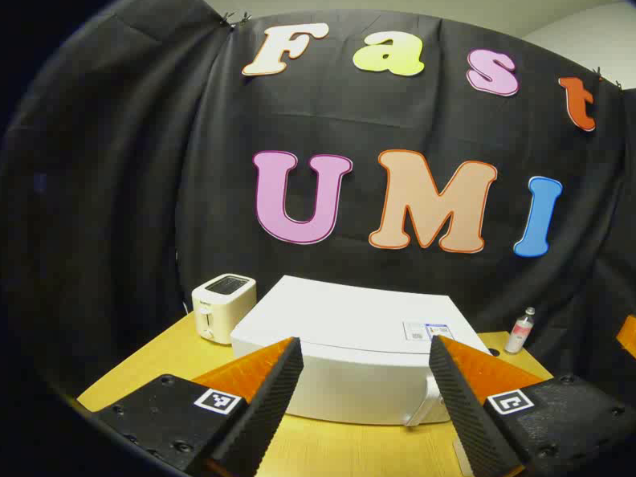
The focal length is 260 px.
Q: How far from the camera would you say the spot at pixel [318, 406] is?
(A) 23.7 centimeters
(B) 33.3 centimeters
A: B
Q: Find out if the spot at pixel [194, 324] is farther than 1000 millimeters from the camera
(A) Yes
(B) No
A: B
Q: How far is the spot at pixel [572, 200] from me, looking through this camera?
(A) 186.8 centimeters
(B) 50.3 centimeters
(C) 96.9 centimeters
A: B
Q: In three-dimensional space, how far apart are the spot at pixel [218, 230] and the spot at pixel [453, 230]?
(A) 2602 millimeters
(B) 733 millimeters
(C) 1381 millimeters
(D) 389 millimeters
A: B
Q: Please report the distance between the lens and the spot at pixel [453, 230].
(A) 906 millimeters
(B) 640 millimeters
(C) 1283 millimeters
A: B
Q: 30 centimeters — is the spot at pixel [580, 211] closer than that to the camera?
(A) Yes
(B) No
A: B
